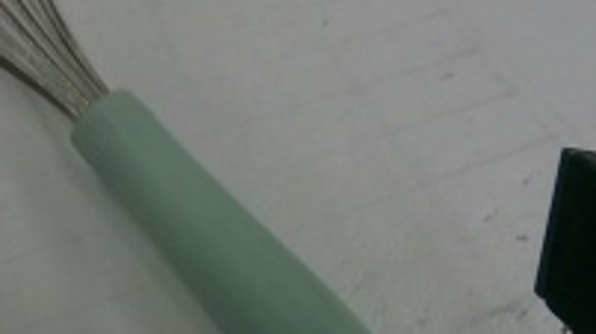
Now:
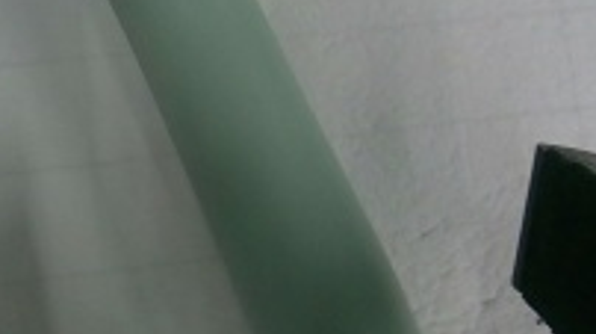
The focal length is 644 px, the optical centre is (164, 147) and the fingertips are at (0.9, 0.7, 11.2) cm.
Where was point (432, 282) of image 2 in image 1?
[375, 317]
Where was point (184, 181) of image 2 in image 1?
[182, 292]
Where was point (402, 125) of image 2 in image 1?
[316, 222]
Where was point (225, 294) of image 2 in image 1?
out of view
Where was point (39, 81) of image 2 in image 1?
[69, 251]
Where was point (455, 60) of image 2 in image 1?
[334, 176]
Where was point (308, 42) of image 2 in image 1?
[238, 188]
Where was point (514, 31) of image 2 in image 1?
[364, 151]
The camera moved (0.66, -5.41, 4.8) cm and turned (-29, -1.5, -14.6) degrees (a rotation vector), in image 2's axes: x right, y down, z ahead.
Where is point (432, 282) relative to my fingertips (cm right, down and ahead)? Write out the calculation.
Same point in image 1: (375, 317)
Lens distortion: small
Without the rotation = (375, 317) rotated by (29, 1.5, 14.6) degrees = (381, 38)
Shift in y = 38 − 282 = -244 px
Pixels from centre = 38 − 147 = -109 px
Depth = (focal length × move down − pixels from centre × move ahead) ÷ shift = (644 × (-5.41) − (-109) × 4.8) ÷ (-244) = (-3484.04 − (-523.2)) ÷ (-244) = -2960.84 ÷ (-244) = 12.1 cm
Right of the camera = (x − centre x) × depth ÷ focal length = (432 − 164) × 12.1 ÷ 644 = 5.0 cm
Down from the camera = (y − centre y) × depth ÷ focal length = (282 − 147) × 12.1 ÷ 644 = 2.5 cm
From the fingertips = (right, down, depth) − fingertips = (5.0, 2.5, 12.1) − (0.9, 0.7, 11.2) = (4.1, 1.8, 0.9) cm
Between the fingers? no
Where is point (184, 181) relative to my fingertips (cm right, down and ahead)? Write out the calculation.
Same point in image 1: (182, 292)
Lens distortion: small
Without the rotation = (182, 292) rotated by (29, 1.5, 14.6) degrees = (204, -36)
Shift in y = -36 − 181 = -217 px
Pixels from centre = -36 − 147 = -183 px
Depth = (focal length × move down − pixels from centre × move ahead) ÷ shift = (644 × (-5.41) − (-183) × 4.8) ÷ (-217) = (-3484.04 − (-878.4)) ÷ (-217) = -2605.64 ÷ (-217) = 12.0 cm
Right of the camera = (x − centre x) × depth ÷ focal length = (184 − 164) × 12.0 ÷ 644 = 0.4 cm
Down from the camera = (y − centre y) × depth ÷ focal length = (181 − 147) × 12.0 ÷ 644 = 0.6 cm
From the fingertips = (right, down, depth) − fingertips = (0.4, 0.6, 12.0) − (0.9, 0.7, 11.2) = (-0.5, -0.1, 0.8) cm
Between the fingers? maybe
